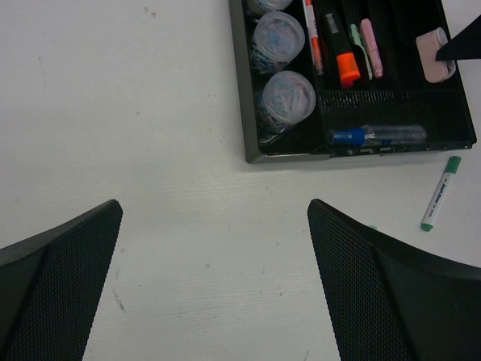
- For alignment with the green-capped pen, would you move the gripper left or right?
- right
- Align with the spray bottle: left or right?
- right
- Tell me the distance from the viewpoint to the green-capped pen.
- 42.9 centimetres
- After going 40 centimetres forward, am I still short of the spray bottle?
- no
